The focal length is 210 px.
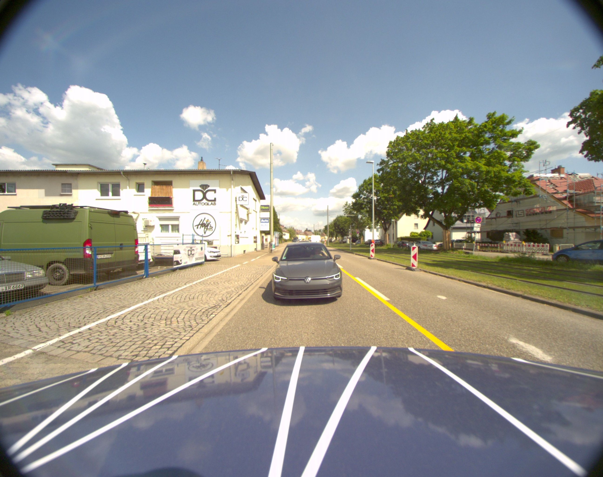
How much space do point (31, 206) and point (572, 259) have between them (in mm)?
39023

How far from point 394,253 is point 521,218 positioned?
18.7 m

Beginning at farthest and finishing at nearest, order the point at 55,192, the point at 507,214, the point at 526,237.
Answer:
the point at 507,214 > the point at 526,237 > the point at 55,192

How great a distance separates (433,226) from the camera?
1869 inches

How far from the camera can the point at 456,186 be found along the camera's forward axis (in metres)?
18.7

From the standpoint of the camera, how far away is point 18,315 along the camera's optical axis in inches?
180

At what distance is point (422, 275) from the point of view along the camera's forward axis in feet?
32.2

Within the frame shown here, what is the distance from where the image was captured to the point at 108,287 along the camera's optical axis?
276 inches

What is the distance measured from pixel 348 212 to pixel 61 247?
51192mm

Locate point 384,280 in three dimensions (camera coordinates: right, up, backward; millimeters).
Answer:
(3157, -1539, -8202)

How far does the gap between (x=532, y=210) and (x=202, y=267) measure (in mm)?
37061

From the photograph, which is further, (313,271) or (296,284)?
(313,271)

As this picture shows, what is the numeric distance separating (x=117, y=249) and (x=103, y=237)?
660 mm

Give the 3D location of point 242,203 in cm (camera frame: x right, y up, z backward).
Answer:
(-515, 314, -1802)

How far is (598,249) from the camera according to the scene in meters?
11.2

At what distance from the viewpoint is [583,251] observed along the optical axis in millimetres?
11686

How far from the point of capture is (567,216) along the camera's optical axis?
2337 centimetres

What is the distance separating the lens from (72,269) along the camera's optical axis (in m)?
5.37

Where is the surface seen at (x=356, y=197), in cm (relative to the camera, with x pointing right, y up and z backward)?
(1047, 848, -4159)

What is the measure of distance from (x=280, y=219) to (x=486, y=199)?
57767mm

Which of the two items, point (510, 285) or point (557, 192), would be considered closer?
point (510, 285)

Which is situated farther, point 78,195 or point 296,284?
point 78,195

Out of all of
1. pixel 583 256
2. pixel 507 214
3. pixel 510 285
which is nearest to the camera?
pixel 510 285
